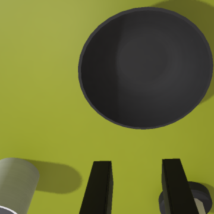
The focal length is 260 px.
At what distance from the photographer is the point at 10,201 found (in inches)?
13.75

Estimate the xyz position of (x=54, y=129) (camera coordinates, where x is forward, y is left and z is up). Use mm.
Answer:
(371, 72, -32)

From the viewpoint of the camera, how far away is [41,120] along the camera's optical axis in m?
0.364

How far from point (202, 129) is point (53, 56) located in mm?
221

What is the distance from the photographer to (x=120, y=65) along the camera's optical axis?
1.007ft

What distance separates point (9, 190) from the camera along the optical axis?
35.9cm

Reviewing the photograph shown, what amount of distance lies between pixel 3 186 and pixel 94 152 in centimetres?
12.8

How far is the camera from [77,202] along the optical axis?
0.460 metres

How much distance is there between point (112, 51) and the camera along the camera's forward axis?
0.971ft

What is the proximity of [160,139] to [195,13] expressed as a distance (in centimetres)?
18.0

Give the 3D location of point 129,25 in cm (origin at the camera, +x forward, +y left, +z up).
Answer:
(27.2, -2.4, 8.5)

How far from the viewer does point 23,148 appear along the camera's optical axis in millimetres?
394

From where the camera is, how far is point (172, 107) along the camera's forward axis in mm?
305

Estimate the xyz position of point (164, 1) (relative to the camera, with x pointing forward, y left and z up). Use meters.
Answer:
(0.267, -0.060, 0.111)

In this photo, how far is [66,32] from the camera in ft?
0.963
